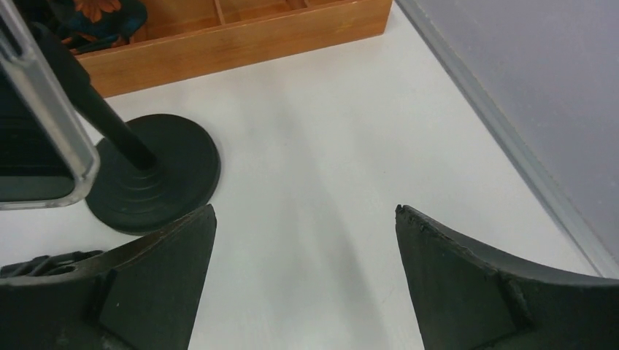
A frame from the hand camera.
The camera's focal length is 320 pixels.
### What's the horizontal offset of the black stand seen at [158, 178] from the tool tip in this view in inches?
left by 4.7 inches

### In image terms, is the phone seen at [48, 152] left of the end effector? Write 1 for yes and 0 for no.
1

### Going 2 inches along the direction the fingers point: short of the black stand seen at [158, 178] still? Write 1 for yes and 0 for no.
1

